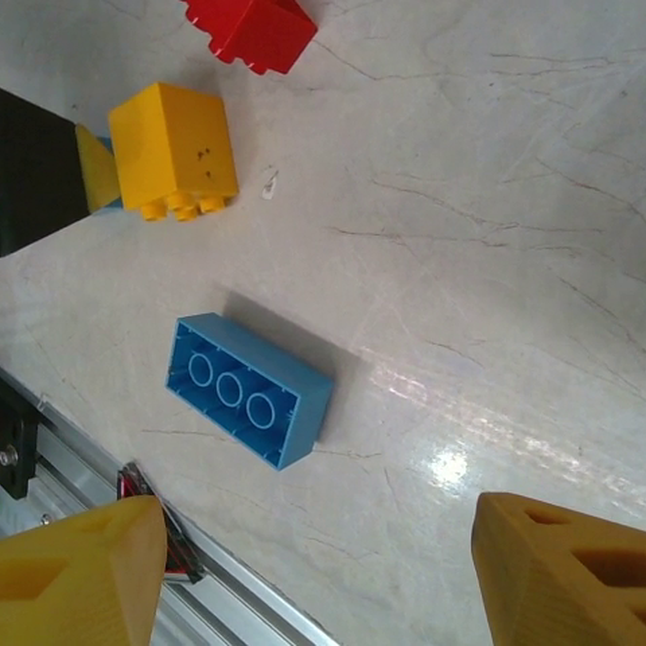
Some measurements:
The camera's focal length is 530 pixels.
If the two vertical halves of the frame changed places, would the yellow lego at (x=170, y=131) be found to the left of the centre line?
no

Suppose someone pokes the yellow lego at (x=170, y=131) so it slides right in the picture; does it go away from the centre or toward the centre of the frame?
toward the centre

